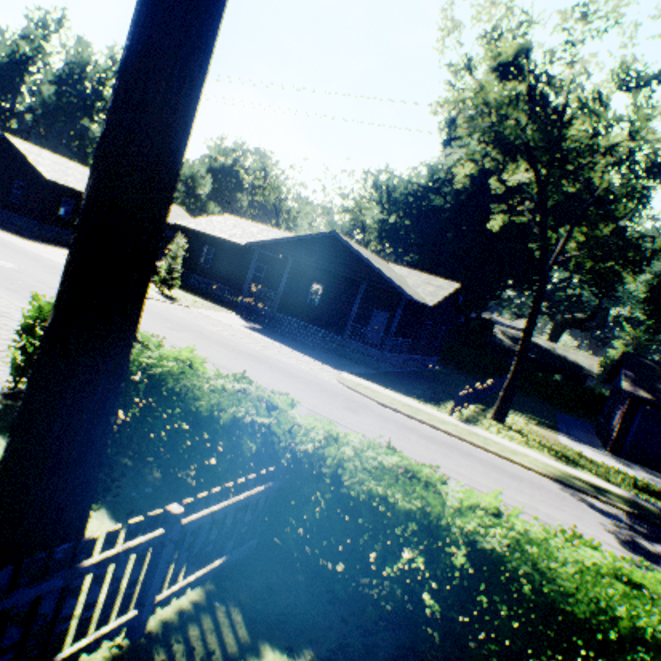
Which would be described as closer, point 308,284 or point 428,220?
point 308,284

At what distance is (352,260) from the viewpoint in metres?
29.7

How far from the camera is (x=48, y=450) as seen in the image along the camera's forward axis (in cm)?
354

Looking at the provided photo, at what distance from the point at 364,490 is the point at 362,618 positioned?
159cm

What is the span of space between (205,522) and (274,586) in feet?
5.29

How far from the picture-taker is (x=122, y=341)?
12.2ft

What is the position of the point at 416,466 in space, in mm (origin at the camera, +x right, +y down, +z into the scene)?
(1097, 1764, 6792)

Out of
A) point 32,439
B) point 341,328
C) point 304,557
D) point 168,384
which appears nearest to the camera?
point 32,439

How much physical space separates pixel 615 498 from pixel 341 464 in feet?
48.9

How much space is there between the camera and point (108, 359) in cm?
365

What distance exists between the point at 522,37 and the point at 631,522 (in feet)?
59.9

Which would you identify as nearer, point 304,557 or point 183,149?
point 183,149

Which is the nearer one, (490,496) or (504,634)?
(504,634)

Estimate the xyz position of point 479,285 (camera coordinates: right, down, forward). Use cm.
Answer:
(1505, -462, 5386)

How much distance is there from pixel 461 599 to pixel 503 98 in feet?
75.2

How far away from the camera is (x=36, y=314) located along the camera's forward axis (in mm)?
8531

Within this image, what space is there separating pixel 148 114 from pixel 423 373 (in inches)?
1350

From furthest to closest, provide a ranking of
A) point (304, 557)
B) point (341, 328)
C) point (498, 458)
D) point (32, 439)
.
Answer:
point (341, 328) → point (498, 458) → point (304, 557) → point (32, 439)

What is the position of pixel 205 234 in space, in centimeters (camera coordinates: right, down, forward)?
(-1000, -763, 3989)

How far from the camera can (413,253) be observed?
183 ft

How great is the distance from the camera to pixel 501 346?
5994 cm

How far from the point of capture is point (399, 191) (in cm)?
4948

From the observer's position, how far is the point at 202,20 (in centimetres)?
335
